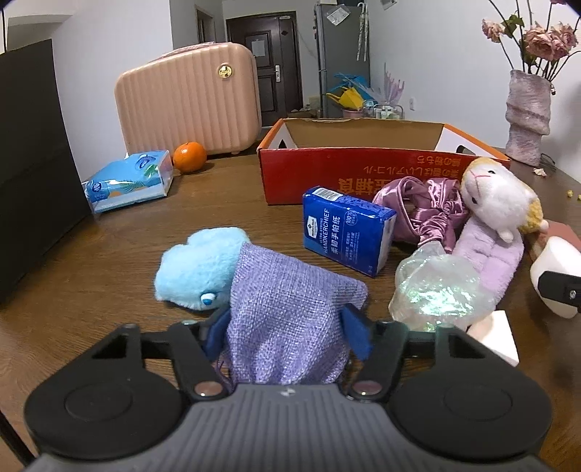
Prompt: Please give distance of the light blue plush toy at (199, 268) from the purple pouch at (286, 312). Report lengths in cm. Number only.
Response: 7.7

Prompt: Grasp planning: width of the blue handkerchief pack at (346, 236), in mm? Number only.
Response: 76

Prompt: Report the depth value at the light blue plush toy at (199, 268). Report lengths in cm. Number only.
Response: 18.1

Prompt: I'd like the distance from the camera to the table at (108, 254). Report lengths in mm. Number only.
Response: 270

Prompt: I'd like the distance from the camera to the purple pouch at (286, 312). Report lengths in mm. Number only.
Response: 138

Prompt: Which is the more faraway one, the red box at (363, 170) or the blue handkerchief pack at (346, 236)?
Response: red box

